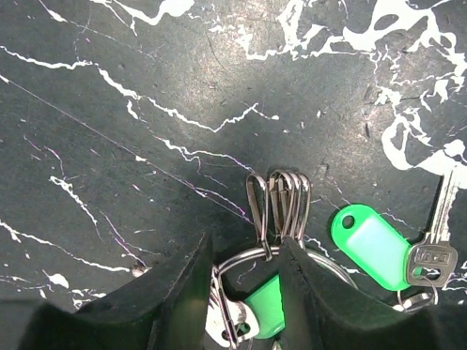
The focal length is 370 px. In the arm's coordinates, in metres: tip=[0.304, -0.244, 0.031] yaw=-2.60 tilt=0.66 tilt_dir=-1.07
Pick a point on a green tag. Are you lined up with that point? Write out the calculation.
Green tag: at (364, 236)
Going straight down, the gripper lands at: (241, 231)
Offset right in the image: about 0.054 m
Offset up in the image: about -0.002 m
Image right, in the arm's axes = (cos(yaw), sin(yaw)) = (cos(-2.60), sin(-2.60)) = (-0.857, -0.516)
Image up, in the arm's axes = (-sin(yaw), cos(yaw)) = (0.516, -0.857)
Move = offset right * image right + offset up * image up = 0.054 * (-0.857, -0.516) + (-0.002) * (0.516, -0.857) = (-0.047, -0.026) m
New position = tip + move = (0.304, -0.244) + (-0.047, -0.026) = (0.257, -0.270) m
Distance to move = sqrt((-0.047)^2 + (-0.026)^2) = 0.054 m
Lined up (within 0.02 m)? 0.054 >= 0.02, so no
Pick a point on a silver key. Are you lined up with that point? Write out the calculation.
Silver key: at (431, 255)
Going straight down, the gripper lands at: (241, 231)
Offset right in the image: about 0.085 m
Offset up in the image: about -0.012 m
Image right, in the arm's axes = (cos(yaw), sin(yaw)) = (cos(-2.60), sin(-2.60)) = (-0.857, -0.516)
Image up, in the arm's axes = (-sin(yaw), cos(yaw)) = (0.516, -0.857)
Move = offset right * image right + offset up * image up = 0.085 * (-0.857, -0.516) + (-0.012) * (0.516, -0.857) = (-0.079, -0.034) m
New position = tip + move = (0.304, -0.244) + (-0.079, -0.034) = (0.225, -0.278) m
Distance to move = sqrt((-0.079)^2 + (-0.034)^2) = 0.086 m
Lined up (within 0.02 m)? 0.086 >= 0.02, so no
